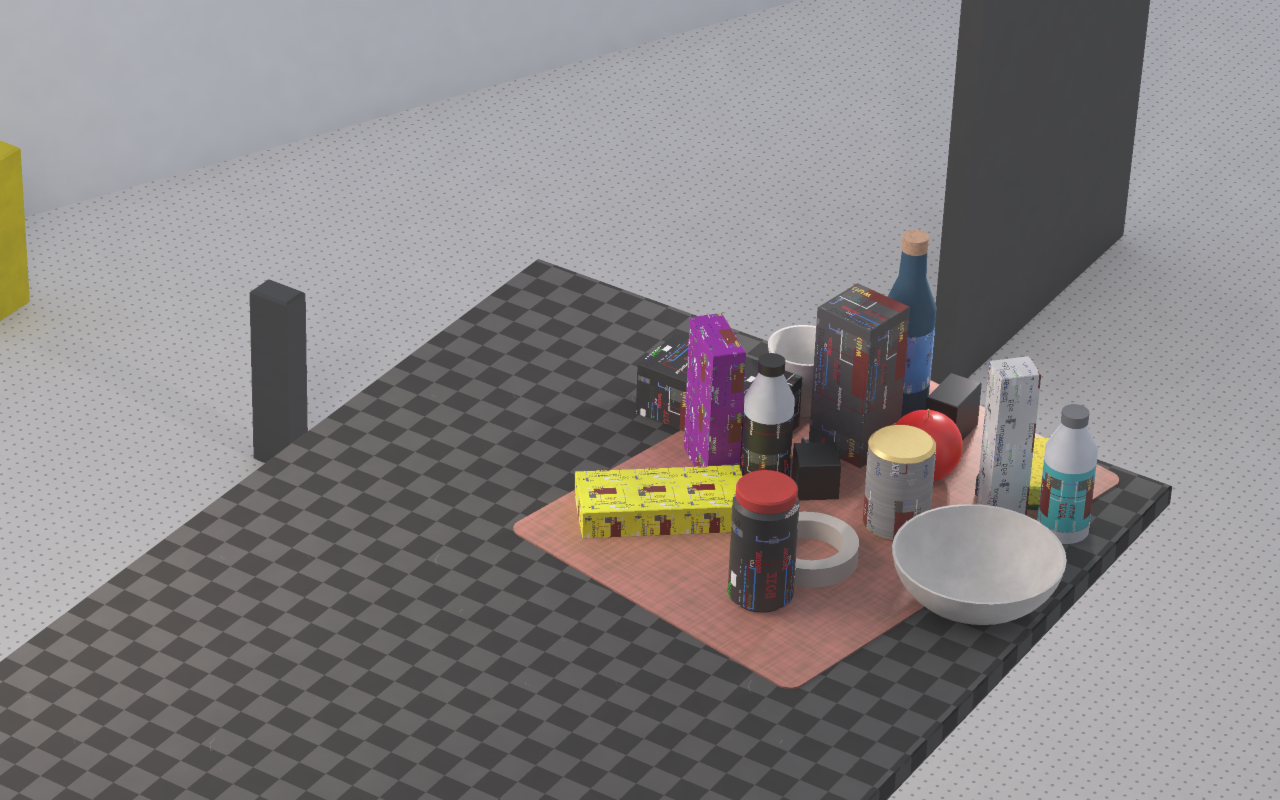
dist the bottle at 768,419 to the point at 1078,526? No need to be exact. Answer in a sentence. The segment joining the bottle at 768,419 and the point at 1078,526 has a length of 0.4 meters.
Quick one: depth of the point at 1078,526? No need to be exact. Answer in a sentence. The point at 1078,526 is at a depth of 4.3 meters.
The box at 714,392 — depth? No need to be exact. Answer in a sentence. The camera sees the box at 714,392 at a depth of 4.3 meters.
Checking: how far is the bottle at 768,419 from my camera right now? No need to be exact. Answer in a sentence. The bottle at 768,419 is at a depth of 4.3 meters.
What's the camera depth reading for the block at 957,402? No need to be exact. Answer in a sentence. Seen from the camera, the block at 957,402 lies at a depth of 4.5 meters.
